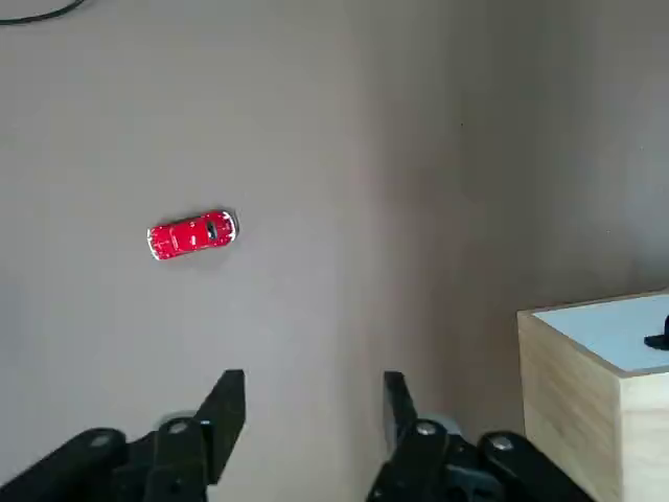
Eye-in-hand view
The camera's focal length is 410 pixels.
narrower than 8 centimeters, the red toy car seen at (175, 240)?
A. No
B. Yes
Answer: B. Yes
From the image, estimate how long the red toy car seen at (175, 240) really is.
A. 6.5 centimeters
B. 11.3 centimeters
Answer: B. 11.3 centimeters
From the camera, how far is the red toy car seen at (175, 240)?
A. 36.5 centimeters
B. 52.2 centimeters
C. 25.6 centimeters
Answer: B. 52.2 centimeters
